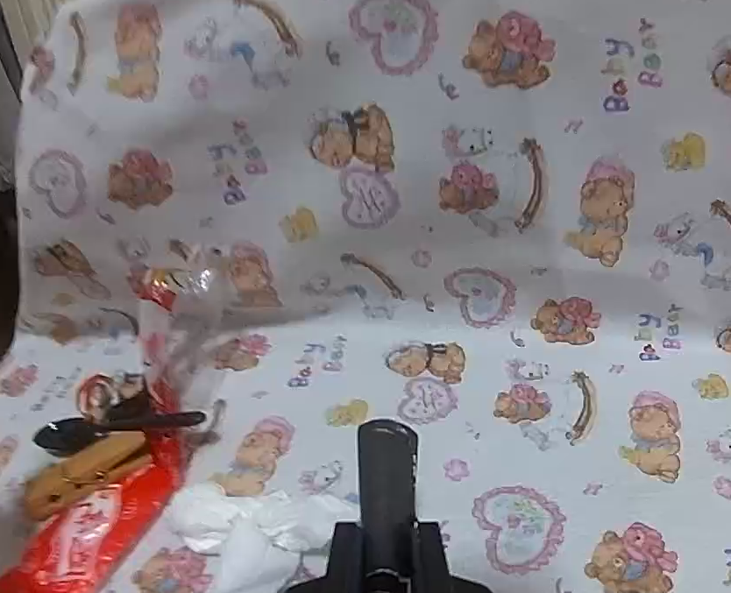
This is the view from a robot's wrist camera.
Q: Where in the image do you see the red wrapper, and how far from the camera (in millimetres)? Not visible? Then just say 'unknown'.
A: (74, 554), 179 millimetres
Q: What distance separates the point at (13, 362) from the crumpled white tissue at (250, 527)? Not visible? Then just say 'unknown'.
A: approximately 261 millimetres
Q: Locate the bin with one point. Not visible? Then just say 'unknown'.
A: unknown
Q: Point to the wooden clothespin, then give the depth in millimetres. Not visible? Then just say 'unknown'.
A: (83, 483), 206 millimetres
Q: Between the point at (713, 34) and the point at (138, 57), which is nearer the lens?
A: the point at (713, 34)
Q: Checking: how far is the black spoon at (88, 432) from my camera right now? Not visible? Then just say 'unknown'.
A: approximately 234 millimetres
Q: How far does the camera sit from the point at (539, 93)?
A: approximately 187 millimetres
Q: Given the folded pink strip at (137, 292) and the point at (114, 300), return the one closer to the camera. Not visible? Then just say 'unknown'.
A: unknown
